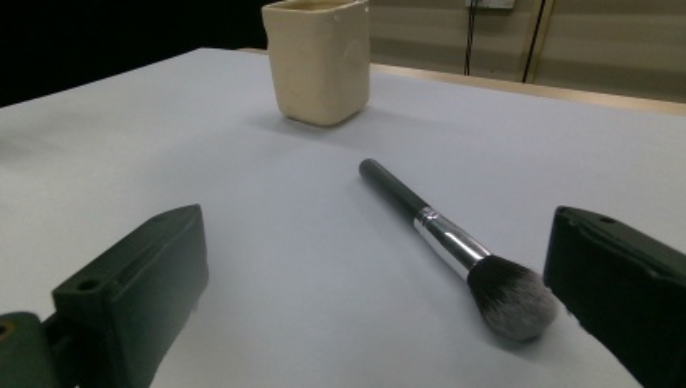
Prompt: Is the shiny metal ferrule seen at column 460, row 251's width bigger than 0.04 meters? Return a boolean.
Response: False

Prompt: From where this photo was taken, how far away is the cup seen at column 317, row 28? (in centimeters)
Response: 29.6 centimeters.

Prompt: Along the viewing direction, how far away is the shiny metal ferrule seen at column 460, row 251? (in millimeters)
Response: 188 millimeters.

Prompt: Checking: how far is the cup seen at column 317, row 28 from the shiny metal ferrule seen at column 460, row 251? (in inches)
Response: 8.6 inches.

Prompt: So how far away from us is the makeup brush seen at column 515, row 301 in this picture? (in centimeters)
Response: 15.5 centimeters.

